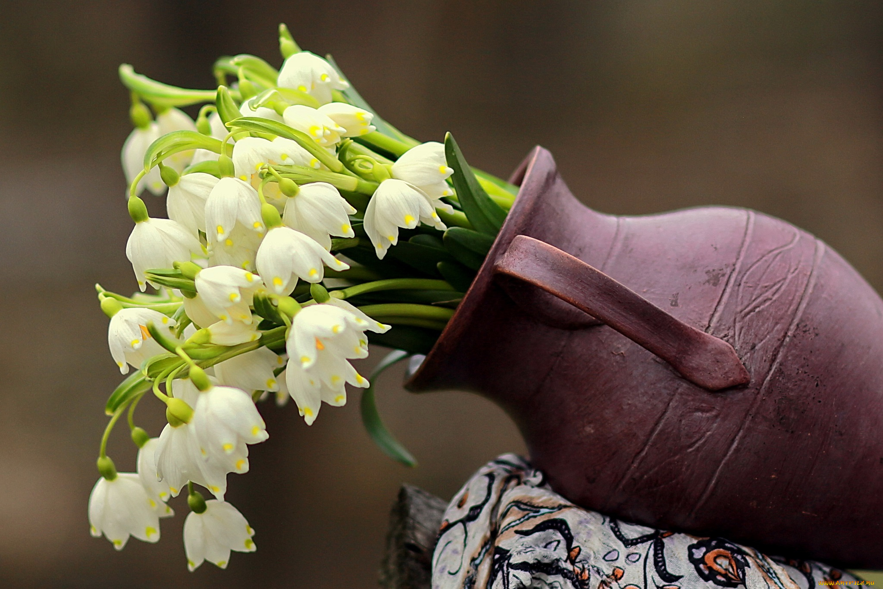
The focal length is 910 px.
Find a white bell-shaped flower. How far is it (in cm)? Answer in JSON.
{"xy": [292, 259], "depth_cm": 21.3}
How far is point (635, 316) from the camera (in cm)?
23.8
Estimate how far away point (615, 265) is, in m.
0.267
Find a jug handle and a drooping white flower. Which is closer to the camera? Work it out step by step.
Jug handle: pixel (624, 313), depth ≈ 23.8 cm
Drooping white flower: pixel (326, 354), depth ≈ 21.1 cm
Depths: 21.1 < 23.8
Closer: drooping white flower
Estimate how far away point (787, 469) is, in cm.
24.9
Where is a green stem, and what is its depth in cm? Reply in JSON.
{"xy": [394, 286], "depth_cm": 26.2}
